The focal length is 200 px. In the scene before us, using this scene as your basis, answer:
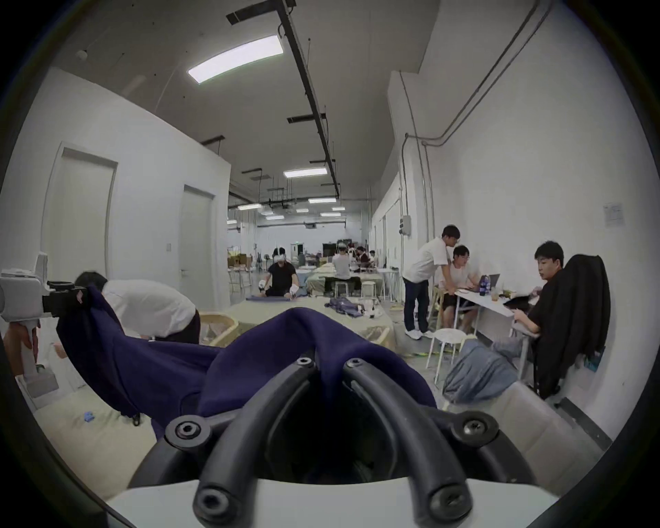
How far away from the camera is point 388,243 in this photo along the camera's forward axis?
543.2 cm

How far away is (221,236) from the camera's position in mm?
3297

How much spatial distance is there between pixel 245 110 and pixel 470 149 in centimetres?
536.3

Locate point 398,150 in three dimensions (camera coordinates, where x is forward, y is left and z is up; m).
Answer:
(3.638, -1.493, 2.494)

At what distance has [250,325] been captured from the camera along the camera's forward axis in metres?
1.77

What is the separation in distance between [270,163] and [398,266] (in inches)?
272.96

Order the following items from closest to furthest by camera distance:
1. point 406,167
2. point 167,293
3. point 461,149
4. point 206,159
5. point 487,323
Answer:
point 167,293, point 487,323, point 461,149, point 206,159, point 406,167

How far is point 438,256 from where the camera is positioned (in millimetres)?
2060

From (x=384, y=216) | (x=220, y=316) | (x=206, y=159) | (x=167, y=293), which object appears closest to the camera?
(x=167, y=293)

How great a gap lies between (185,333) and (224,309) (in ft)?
9.15

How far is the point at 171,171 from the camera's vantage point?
1.91 meters

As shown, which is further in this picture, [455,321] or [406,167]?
[406,167]

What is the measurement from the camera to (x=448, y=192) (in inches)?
112.36

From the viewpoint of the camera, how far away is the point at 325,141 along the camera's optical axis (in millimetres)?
3828

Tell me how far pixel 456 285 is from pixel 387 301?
231.1 cm

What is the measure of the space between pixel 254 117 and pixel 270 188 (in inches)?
166.70

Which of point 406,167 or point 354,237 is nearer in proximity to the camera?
point 406,167

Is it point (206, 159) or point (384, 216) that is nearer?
point (206, 159)

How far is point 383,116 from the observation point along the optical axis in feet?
14.86

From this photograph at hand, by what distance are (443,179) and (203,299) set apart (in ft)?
15.14

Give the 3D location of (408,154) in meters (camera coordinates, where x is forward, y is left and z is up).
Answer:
(3.074, -1.459, 2.036)

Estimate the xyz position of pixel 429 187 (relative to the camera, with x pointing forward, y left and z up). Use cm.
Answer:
(295.9, -173.7, 134.5)

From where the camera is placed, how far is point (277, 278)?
3.13 metres
